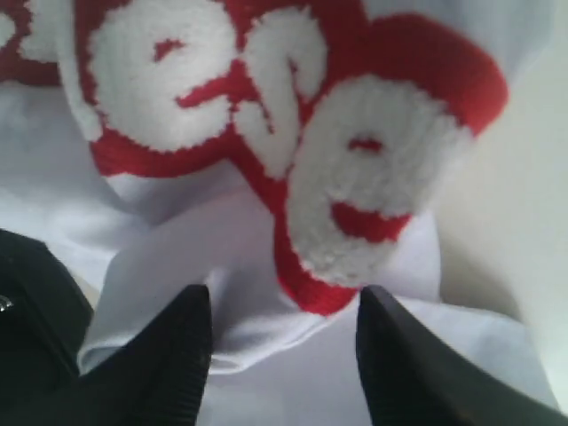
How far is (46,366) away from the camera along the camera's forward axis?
225 millimetres

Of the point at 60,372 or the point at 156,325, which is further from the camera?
the point at 60,372

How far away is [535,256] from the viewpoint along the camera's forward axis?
19.1cm

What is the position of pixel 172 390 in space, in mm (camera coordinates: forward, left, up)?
(84, 21, -37)

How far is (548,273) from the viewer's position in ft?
0.64

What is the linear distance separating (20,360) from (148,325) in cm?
16.8

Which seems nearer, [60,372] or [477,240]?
[477,240]

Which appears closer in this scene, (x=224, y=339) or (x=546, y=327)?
(x=224, y=339)

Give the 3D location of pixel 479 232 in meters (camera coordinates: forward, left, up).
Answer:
(0.189, -0.084, -0.016)

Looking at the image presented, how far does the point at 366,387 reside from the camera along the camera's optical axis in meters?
0.11

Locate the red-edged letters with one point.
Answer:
[355, 177]

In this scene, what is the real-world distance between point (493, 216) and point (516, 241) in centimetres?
1.7

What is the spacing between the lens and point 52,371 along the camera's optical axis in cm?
22.7

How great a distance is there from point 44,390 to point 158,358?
0.18 metres

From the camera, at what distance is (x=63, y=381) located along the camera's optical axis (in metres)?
0.23

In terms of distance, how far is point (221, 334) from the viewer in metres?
0.13

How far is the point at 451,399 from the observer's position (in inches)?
2.65

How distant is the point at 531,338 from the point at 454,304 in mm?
38
